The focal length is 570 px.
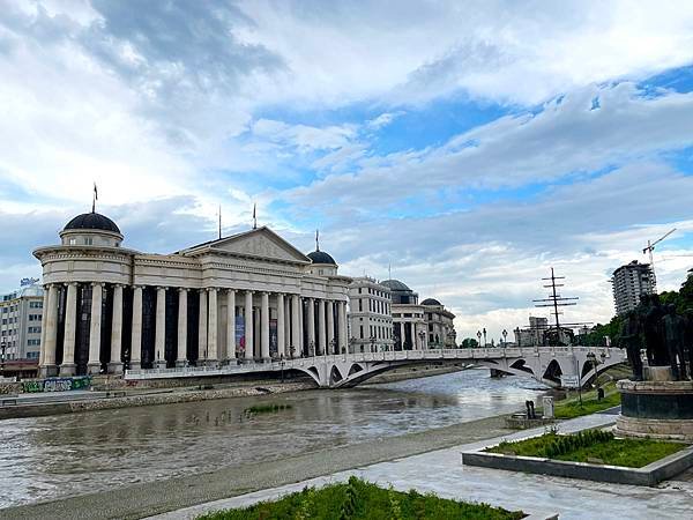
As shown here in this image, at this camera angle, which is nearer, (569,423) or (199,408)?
(569,423)

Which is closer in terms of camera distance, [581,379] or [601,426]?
[601,426]

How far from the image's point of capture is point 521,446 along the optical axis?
692 inches

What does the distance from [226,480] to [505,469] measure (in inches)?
331

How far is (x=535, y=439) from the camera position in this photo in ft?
61.2

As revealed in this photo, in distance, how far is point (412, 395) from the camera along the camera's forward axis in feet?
205

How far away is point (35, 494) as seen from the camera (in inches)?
767

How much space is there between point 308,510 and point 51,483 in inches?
571

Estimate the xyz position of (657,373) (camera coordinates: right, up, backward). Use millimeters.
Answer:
(10580, -3867, -19484)

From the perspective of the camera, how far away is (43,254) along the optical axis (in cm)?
7831

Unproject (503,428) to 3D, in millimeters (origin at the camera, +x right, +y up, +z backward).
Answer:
(7743, -8314, -28359)

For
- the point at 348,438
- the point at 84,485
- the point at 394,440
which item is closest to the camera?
the point at 84,485

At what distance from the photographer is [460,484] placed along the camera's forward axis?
1444 cm

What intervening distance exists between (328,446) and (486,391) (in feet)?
149

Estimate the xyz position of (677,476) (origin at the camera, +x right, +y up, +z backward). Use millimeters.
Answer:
(8235, -5390, -14266)

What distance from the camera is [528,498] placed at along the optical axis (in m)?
12.7

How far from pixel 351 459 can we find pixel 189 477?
18.5 ft

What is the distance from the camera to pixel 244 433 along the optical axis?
34562 mm

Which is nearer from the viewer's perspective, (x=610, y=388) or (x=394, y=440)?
(x=394, y=440)

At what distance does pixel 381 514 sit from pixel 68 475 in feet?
55.7

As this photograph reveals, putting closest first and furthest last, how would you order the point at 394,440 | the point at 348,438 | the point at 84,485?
the point at 84,485, the point at 394,440, the point at 348,438

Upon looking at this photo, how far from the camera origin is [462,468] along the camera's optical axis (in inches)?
650

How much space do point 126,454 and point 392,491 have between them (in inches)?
763
